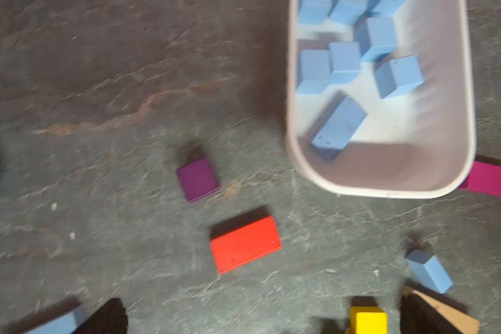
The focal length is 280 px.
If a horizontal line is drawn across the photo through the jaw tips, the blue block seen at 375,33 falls above it.
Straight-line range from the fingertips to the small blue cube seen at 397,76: 25.4 centimeters.
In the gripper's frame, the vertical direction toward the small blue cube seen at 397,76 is up.
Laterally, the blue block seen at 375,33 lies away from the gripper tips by 11.2 centimeters right.
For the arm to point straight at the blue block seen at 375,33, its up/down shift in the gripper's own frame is 6.2 centimeters up.
